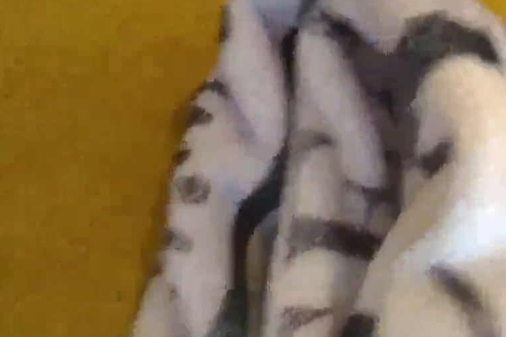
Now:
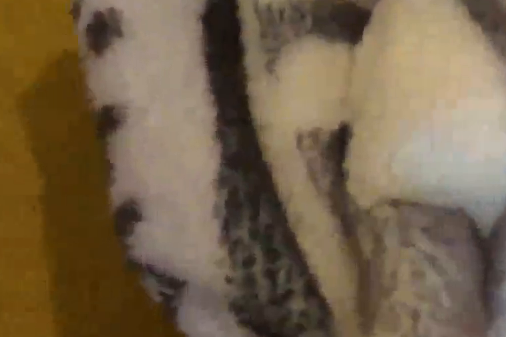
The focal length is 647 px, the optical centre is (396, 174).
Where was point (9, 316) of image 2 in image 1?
[105, 310]
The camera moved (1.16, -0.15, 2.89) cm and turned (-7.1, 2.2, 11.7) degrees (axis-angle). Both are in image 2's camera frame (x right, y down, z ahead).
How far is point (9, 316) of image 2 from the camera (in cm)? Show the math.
Same point in image 1: (105, 310)
Lens distortion: too large to triangulate
Depth by eye ≈ 14.4 cm
